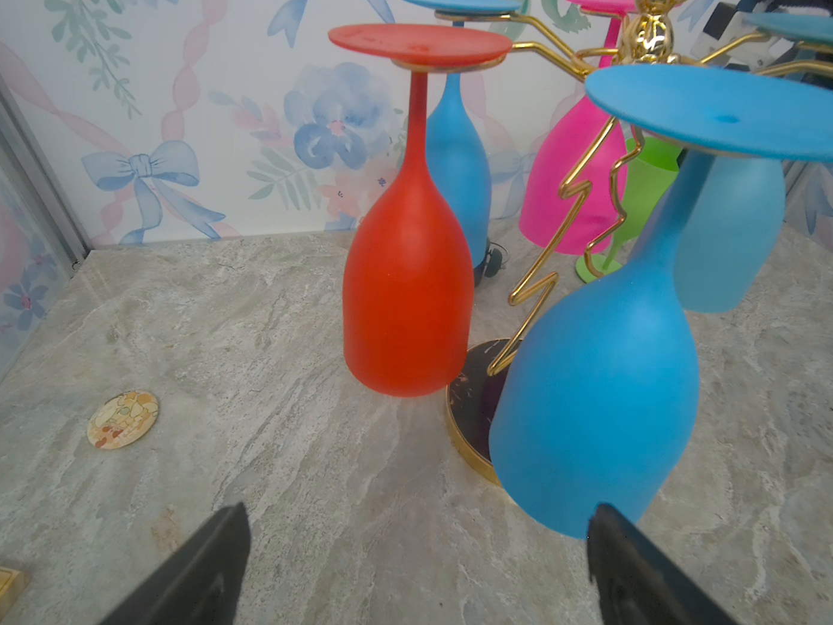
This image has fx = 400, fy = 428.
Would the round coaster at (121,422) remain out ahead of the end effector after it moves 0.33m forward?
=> No.
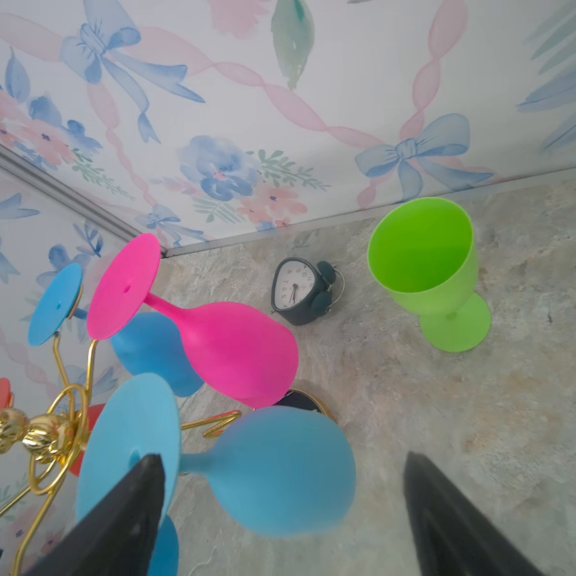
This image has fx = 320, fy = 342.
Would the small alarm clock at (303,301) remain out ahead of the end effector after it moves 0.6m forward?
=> No.
